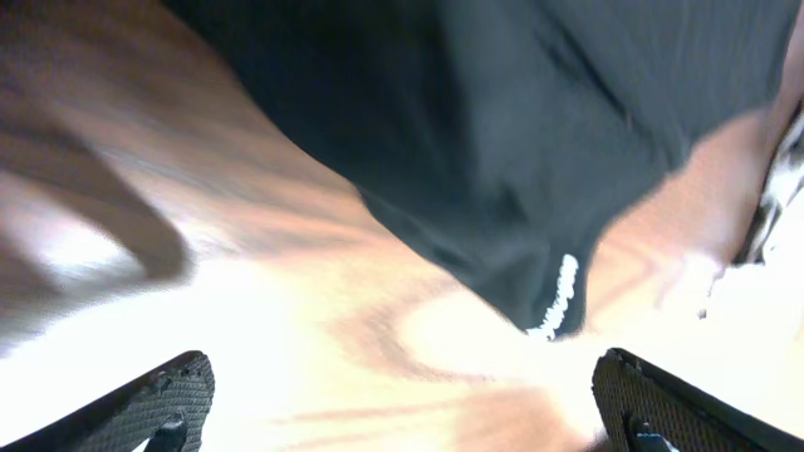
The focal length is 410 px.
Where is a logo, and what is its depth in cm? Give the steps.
Pixel: (565, 284)
Edge pixels: (540, 335), (576, 260)
Size in pixels = sqrt((576 - 540)^2 + (335 - 260)^2) = 83 px
Real size: about 5.1 cm
Depth = focal length * real size / size in pixels = 410 * 5.1 / 83 = 25.2 cm
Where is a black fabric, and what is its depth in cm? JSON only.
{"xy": [504, 113], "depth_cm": 16.9}
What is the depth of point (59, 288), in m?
0.094
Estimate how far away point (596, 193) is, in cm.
23.6
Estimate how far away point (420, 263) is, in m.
0.166
